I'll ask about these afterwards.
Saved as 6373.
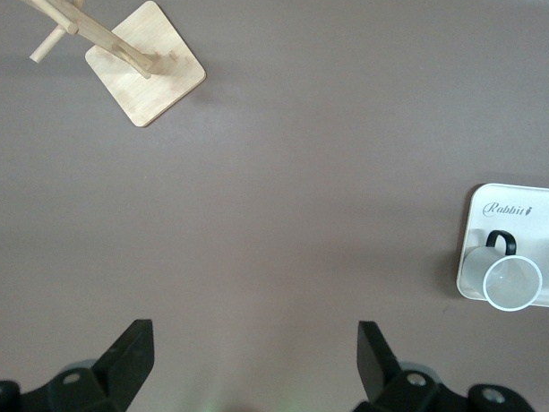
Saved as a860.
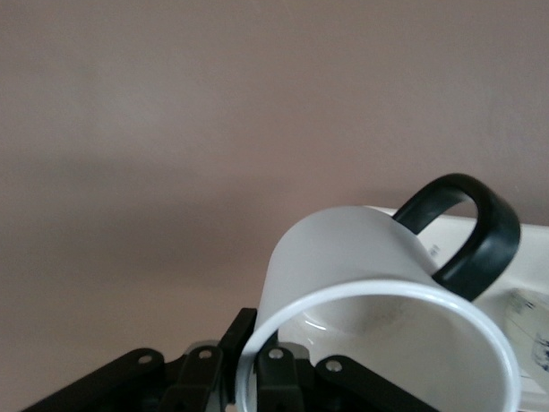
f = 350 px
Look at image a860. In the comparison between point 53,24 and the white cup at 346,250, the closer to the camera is the white cup at 346,250.
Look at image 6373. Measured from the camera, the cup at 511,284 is 25 inches away.
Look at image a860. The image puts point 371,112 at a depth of 15 inches.
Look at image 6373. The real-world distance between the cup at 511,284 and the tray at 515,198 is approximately 6 inches.
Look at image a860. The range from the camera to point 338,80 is 14 inches.
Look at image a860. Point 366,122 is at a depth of 15 inches.
